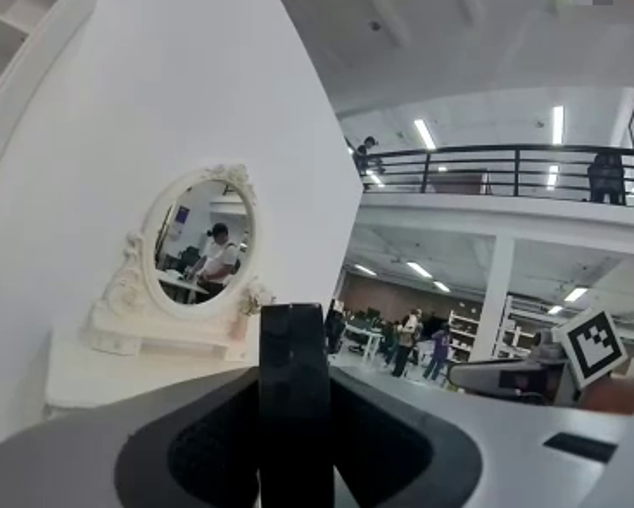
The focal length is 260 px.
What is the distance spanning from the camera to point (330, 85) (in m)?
4.467

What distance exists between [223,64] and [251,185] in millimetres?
581

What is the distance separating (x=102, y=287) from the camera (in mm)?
779

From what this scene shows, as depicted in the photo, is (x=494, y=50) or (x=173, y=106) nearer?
(x=173, y=106)

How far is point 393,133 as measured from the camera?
4835 mm

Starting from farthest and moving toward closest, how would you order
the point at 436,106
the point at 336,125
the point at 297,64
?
the point at 436,106
the point at 336,125
the point at 297,64

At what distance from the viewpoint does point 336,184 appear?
1.687 meters

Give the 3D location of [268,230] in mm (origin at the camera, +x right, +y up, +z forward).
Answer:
(-245, 118, 1301)

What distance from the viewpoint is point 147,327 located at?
2.824 ft

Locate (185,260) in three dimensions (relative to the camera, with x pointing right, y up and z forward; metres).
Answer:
(-0.553, -0.029, 1.024)

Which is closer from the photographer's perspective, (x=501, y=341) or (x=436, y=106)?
(x=501, y=341)

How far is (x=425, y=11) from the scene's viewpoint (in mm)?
2862

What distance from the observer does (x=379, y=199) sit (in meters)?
3.832

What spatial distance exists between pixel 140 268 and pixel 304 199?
936mm

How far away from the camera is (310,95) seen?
139.8 cm

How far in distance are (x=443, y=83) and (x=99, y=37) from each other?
4709 mm

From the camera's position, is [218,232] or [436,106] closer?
[218,232]

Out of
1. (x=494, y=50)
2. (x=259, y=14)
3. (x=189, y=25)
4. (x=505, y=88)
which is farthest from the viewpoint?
(x=505, y=88)

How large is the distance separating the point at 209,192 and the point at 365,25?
4357 millimetres

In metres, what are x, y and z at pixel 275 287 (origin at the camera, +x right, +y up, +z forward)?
(-0.223, -0.184, 1.393)

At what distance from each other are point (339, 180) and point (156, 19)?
135.7cm

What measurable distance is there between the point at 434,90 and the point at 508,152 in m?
1.667

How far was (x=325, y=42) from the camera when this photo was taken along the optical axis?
380.5 cm
